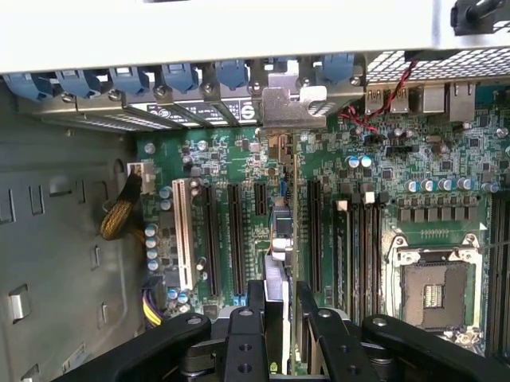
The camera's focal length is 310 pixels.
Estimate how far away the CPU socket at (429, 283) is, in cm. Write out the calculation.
Physical span ≈ 7.7 cm
Opposite edges: (384, 283), (480, 283)
Span in the image = 480 − 384 = 96 px
Depth = focal length × physical span / span in the image = 310 × 7.7 / 96 = 24.9 cm
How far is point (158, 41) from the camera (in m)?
0.089
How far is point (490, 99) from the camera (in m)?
0.227
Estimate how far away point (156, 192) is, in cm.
24.8
